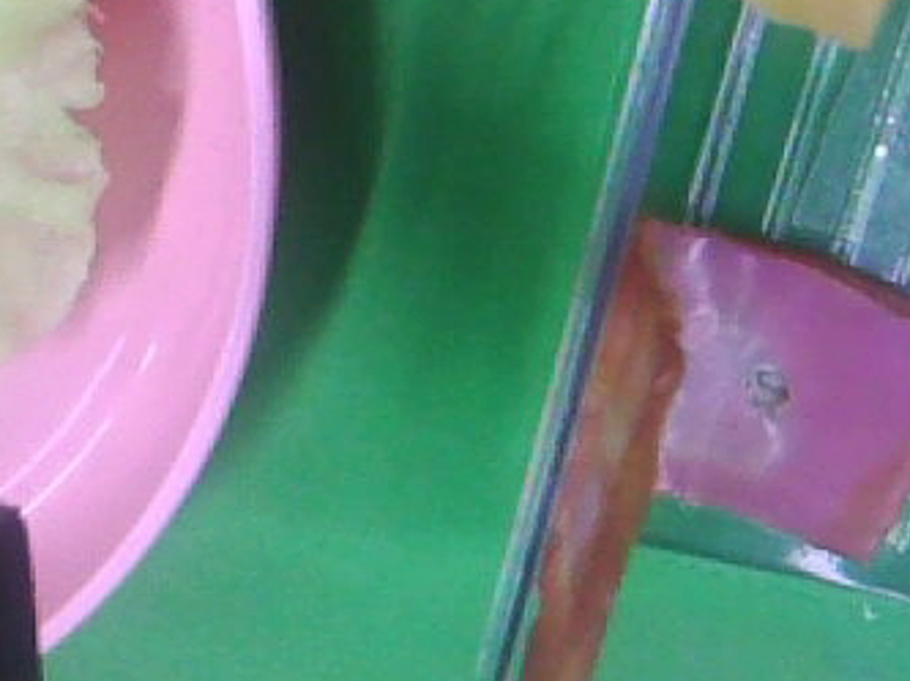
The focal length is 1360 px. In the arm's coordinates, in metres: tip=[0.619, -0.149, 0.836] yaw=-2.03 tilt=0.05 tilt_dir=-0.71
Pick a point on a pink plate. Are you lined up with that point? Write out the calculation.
Pink plate: pixel (91, 433)
Going straight down, the gripper lands at: (560, 543)
Offset right in the picture ~ -0.064 m
Offset up in the picture ~ -0.017 m, ignoring height (the point only appears above the landing spot because of the viewpoint)
Picture right, in the arm's axes = (cos(yaw), sin(yaw)) = (cos(-2.03), sin(-2.03)) = (-0.443, -0.896)
Picture up, in the arm's axes = (-sin(yaw), cos(yaw)) = (0.896, -0.443)
Move = offset right * picture right + offset up * picture up = -0.064 * (-0.443, -0.896) + (-0.017) * (0.896, -0.443) = (0.013, 0.065) m
Goal = tip + move = (0.619, -0.149) + (0.013, 0.065) = (0.632, -0.084) m
Length of the move = sqrt(0.013**2 + 0.065**2) = 0.066 m
Lined up (within 0.02 m)? 0.066 >= 0.02, so no
